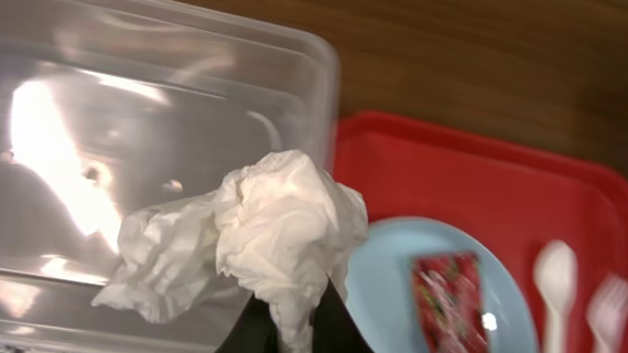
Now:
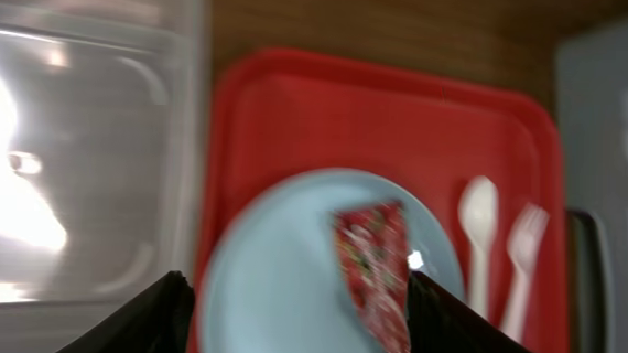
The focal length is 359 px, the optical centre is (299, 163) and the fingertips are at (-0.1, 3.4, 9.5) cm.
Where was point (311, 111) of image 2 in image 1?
[398, 166]
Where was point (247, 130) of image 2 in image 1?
[342, 178]
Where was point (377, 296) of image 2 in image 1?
[450, 341]
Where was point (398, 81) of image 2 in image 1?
[479, 145]
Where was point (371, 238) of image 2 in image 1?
[446, 285]
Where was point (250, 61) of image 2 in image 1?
[349, 121]
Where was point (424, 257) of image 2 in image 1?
[498, 312]
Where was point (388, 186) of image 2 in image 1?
[465, 239]
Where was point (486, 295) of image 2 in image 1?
out of view
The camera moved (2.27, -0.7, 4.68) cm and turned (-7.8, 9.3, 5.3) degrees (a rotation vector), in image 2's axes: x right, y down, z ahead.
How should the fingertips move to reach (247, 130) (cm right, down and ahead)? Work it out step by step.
In image 1: (342, 178)
Lens distortion: small
Without the rotation = (342, 178) rotated by (7.8, -9.3, -5.3) degrees = (282, 128)
Parallax in x = 282 − 247 = 35 px
Pixels from centre = 282 − 299 = -17 px
Depth = (focal length × move right − pixels from centre × move ahead) ÷ parallax = (359 × 2.27 − (-17) × 4.68) ÷ 35 = (814.93 − (-79.56)) ÷ 35 = 894.49 ÷ 35 = 25.6 cm
Right of the camera = (x − centre x) × depth ÷ focal length = (247 − 299) × 25.6 ÷ 359 = -3.7 cm
Down from the camera = (y − centre y) × depth ÷ focal length = (130 − 163) × 25.6 ÷ 359 = -2.4 cm
Offset = (right, down, depth) − fingertips = (-3.7, -2.4, 25.6) − (-0.1, 3.4, 9.5) = (-3.6, -5.8, 16.1) cm
Between the fingers? no
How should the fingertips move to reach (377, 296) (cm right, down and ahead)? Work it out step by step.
In image 1: (450, 341)
Lens distortion: small
Without the rotation = (450, 341) rotated by (7.8, -9.3, -5.3) degrees = (391, 266)
Parallax in y = 266 − 296 = -30 px
Pixels from centre = 266 − 163 = 103 px
Depth = (focal length × move down − pixels from centre × move ahead) ÷ parallax = (359 × (-0.7) − 103 × 4.68) ÷ (-30) = (-251.3 − 482.04) ÷ (-30) = -733.34 ÷ (-30) = 24.4 cm
Right of the camera = (x − centre x) × depth ÷ focal length = (377 − 299) × 24.4 ÷ 359 = 5.3 cm
Down from the camera = (y − centre y) × depth ÷ focal length = (296 − 163) × 24.4 ÷ 359 = 9.0 cm
Offset = (right, down, depth) − fingertips = (5.3, 9.0, 24.4) − (-0.1, 3.4, 9.5) = (5.4, 5.6, 14.9) cm
Between the fingers? no
